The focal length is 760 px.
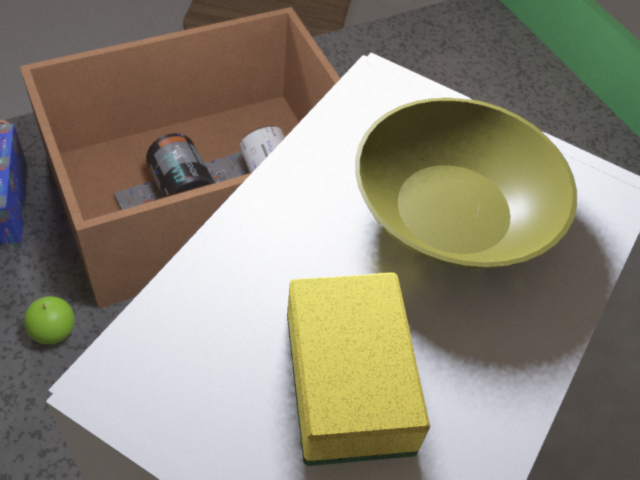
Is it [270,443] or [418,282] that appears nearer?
[270,443]

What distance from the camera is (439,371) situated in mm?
406

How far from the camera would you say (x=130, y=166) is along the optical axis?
3.795 ft

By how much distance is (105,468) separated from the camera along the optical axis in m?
0.410

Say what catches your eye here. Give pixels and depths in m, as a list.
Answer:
- can (177,165): 1.042 m

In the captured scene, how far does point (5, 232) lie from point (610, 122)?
0.981 m

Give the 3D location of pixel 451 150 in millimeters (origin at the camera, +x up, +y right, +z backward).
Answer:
(58, 85, -492)

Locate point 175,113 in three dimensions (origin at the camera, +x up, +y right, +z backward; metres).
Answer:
(0.199, -0.227, -1.201)

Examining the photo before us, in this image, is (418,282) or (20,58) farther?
(20,58)

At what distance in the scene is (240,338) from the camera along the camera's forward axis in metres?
0.409

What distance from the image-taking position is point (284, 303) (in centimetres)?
42.4

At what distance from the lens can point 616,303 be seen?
58.7cm

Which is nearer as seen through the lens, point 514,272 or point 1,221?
point 514,272

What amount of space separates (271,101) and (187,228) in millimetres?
386

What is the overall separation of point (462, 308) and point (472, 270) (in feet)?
0.092

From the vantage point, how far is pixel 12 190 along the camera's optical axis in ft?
3.382

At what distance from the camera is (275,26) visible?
45.40 inches

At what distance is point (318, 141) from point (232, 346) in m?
0.161
